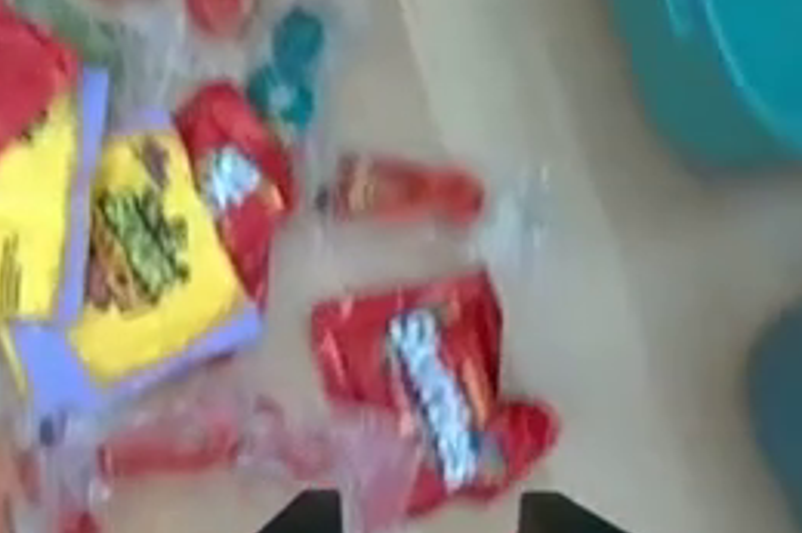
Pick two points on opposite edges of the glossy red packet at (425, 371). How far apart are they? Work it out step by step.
True span: about 7.6 cm
Opposite edges: (386, 292), (488, 500)
Span in the image = sqrt((488 - 386)^2 + (500 - 292)^2) = 232 px
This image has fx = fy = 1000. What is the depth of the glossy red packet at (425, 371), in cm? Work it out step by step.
Distance from the camera = focal length * true span / span in the image = 1000 * 7.6 / 232 = 32.8 cm
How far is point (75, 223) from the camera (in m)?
0.310
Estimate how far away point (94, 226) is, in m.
0.315
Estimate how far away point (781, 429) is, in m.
0.325
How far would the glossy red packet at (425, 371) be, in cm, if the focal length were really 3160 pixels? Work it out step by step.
Distance from the camera = focal length * true span / span in the image = 3160 * 7.6 / 232 = 103.5 cm
